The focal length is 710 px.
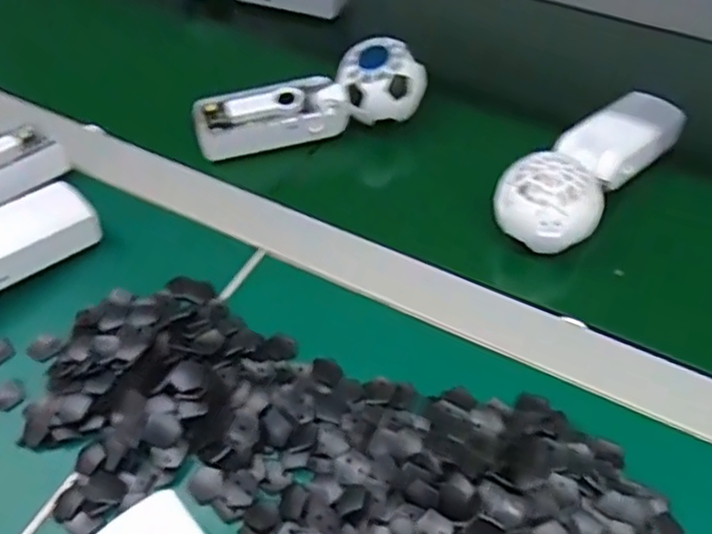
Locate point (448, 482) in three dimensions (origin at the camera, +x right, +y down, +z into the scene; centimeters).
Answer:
(4.5, 10.6, 34.7)

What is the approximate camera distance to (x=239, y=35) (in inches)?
28.03

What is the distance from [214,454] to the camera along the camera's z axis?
36.8 centimetres

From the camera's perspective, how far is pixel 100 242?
466mm

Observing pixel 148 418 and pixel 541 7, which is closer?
pixel 148 418

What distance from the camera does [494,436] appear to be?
0.371m

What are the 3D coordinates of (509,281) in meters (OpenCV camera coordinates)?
(0.107, 0.010, 0.491)

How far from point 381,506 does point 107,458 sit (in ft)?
0.480

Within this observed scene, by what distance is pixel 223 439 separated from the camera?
37.2cm

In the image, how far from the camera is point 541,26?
616mm

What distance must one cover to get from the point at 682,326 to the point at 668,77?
0.246 meters

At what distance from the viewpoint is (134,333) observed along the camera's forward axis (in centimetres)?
40.8

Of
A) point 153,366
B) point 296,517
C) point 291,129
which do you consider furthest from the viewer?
point 291,129

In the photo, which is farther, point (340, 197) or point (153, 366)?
point (340, 197)

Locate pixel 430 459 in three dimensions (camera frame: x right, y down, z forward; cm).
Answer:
(3.7, 9.7, 35.5)

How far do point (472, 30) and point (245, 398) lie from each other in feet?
1.279

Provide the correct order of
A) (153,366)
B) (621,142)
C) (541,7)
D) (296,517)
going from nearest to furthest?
1. (296,517)
2. (153,366)
3. (621,142)
4. (541,7)

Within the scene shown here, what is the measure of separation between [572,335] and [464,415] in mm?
260

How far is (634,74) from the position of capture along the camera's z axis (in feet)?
2.027

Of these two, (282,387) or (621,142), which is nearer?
(282,387)

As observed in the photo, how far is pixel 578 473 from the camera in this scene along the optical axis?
14.01 inches

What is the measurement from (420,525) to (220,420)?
12.0 cm

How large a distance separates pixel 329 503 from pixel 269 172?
270mm
